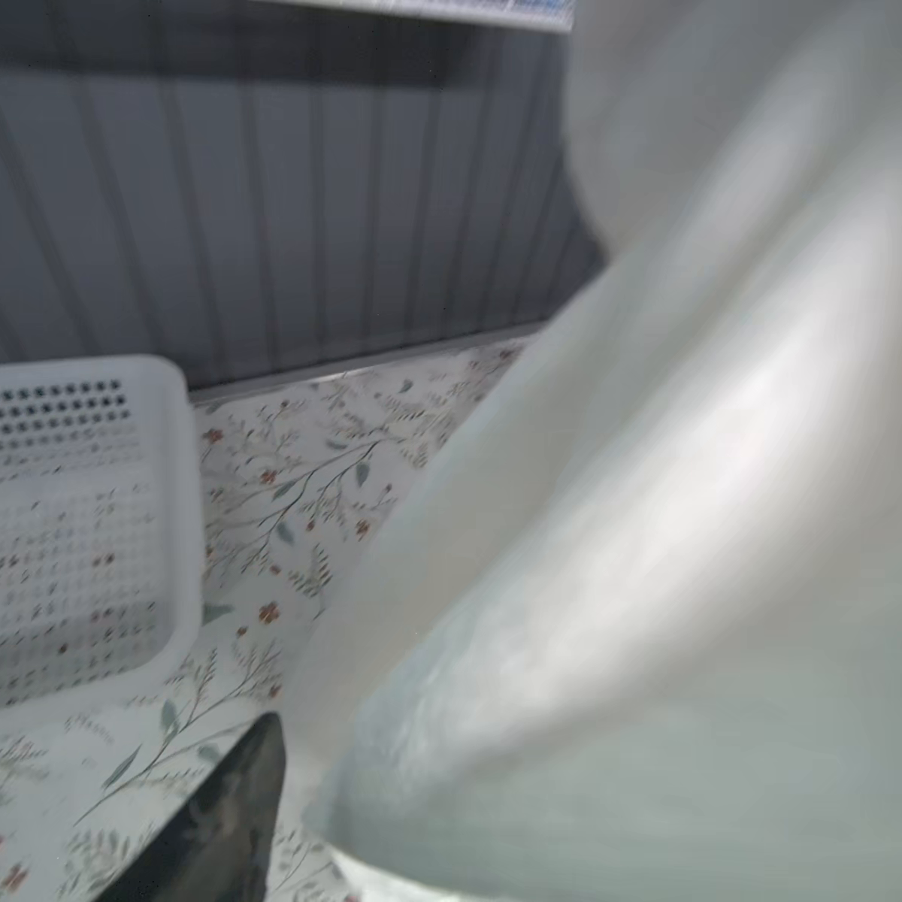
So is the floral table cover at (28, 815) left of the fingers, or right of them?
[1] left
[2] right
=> 1
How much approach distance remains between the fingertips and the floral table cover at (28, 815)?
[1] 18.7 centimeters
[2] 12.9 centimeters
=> 2
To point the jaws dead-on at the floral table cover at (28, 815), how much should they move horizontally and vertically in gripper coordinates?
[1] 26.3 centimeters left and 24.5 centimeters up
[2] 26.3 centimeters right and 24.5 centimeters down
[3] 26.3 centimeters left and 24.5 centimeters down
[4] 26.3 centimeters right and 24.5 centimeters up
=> 3
